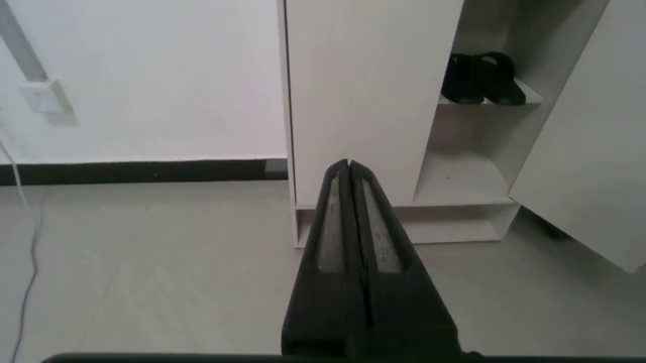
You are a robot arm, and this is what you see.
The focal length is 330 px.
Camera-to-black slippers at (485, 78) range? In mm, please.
651mm.

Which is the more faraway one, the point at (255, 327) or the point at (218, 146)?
The point at (218, 146).

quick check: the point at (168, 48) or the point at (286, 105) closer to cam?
The point at (286, 105).

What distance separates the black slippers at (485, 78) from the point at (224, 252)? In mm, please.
664mm.

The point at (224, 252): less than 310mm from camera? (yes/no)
No.

